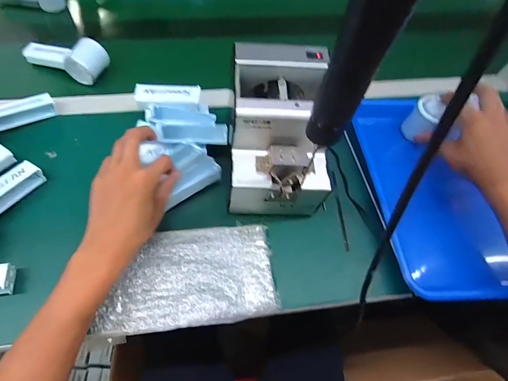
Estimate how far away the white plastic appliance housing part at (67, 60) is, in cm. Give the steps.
Edge pixels: (29, 43), (102, 73)
Physical size ≈ 14.3 cm
Apparent size = √((102 - 29)² + (73 - 43)²) = 79 px
Focal length ≈ 300 px
Distance = focal length · physical size / apparent size = 300 · 14.3 / 79 = 54.3 cm
